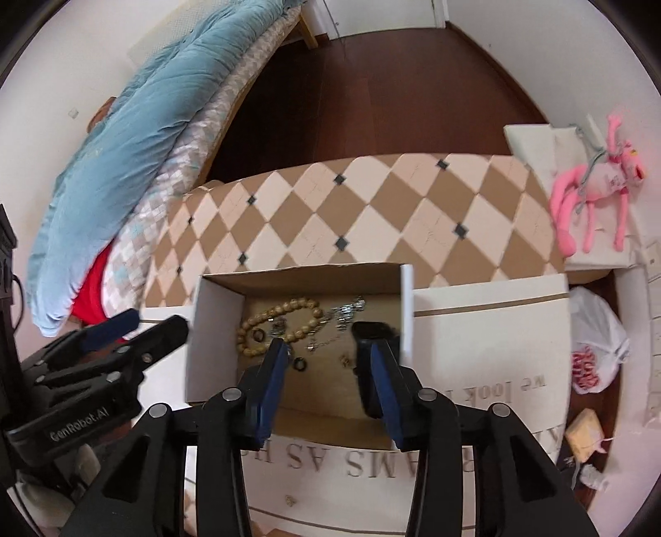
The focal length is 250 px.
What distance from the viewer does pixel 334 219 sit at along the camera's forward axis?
26.8 centimetres

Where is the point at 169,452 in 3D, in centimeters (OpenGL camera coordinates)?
(-4.2, -4.6, -4.6)

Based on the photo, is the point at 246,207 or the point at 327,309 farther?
the point at 246,207

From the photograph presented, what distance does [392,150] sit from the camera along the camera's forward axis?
32.72 inches

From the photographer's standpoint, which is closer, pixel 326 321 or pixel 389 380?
pixel 389 380

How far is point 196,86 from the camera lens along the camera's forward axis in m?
0.41

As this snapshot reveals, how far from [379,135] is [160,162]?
31.12 inches

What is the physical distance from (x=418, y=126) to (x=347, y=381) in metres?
1.00

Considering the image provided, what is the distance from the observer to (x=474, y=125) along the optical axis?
29.85 inches

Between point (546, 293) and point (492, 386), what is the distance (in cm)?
10.2

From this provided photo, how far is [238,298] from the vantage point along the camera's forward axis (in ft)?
0.86

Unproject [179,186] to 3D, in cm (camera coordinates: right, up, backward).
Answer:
(-31.3, 19.9, -44.3)

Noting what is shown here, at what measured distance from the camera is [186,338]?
0.451 ft

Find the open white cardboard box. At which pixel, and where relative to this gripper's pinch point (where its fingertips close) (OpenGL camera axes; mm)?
(215, 330), offset (-110, -11, -96)

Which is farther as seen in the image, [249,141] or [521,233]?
[249,141]

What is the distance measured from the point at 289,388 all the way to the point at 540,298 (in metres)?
0.26

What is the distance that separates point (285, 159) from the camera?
97.8cm

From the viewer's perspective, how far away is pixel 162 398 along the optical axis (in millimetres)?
277

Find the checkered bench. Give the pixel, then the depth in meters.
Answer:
(371, 206), 0.259 meters
